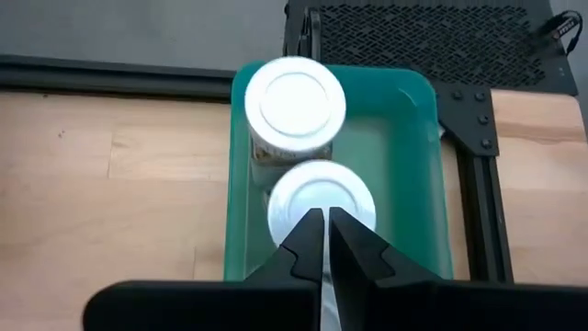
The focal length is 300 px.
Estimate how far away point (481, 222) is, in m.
0.223
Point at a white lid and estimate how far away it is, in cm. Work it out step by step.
Position in the image: (319, 184)
Edge pixels: (268, 207), (368, 191)
Span in the image = √((368 − 268)² + (207 − 191)²) = 101 px
Real span ≈ 4.2 cm
Depth = focal length × real span / span in the image = 300 × 4.2 / 101 = 12.5 cm
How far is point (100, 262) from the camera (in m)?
0.204
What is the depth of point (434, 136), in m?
0.188
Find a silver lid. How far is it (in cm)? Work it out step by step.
Position in the image: (295, 96)
Edge pixels: (245, 104), (344, 104)
Span in the image = 344 − 245 = 99 px
Real span ≈ 4.3 cm
Depth = focal length × real span / span in the image = 300 × 4.3 / 99 = 13.0 cm
